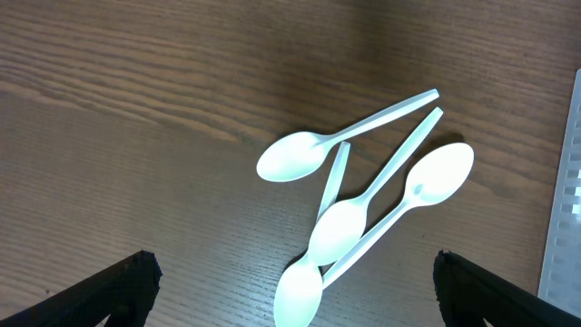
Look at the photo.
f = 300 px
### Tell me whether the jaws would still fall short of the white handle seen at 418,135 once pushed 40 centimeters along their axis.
no

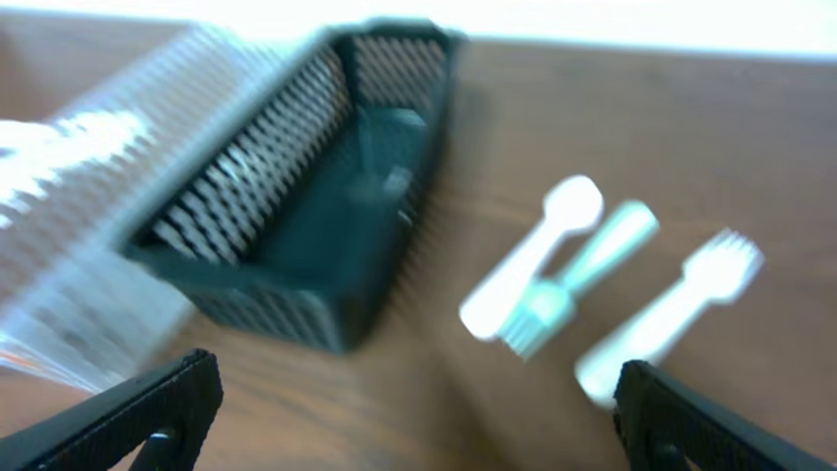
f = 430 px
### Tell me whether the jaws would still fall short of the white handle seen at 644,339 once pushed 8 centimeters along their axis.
yes

